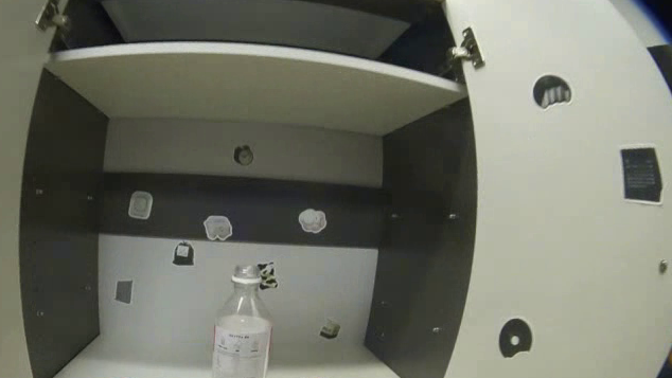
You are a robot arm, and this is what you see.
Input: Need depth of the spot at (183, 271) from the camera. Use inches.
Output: about 18.2 inches
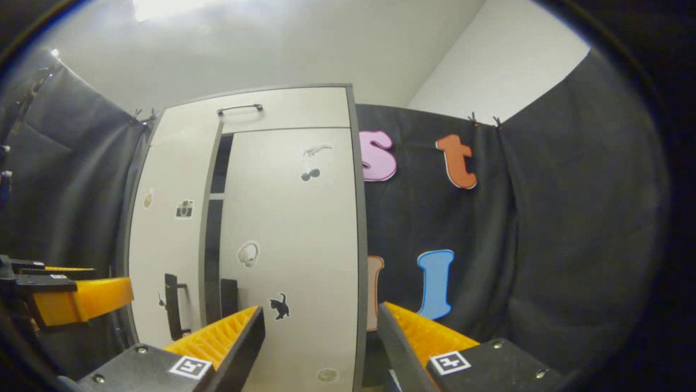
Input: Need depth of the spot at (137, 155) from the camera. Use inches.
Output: about 22.6 inches
